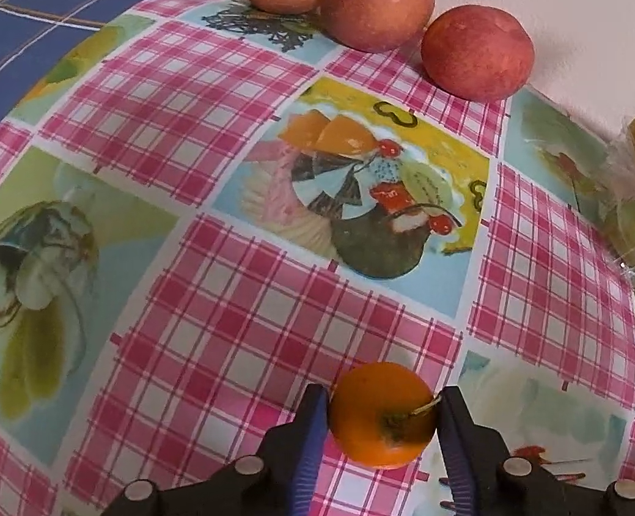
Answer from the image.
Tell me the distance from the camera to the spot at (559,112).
0.261 m
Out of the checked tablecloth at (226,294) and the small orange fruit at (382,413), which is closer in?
the small orange fruit
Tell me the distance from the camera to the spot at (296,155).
0.171 m
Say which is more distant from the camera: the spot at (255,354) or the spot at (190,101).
the spot at (190,101)
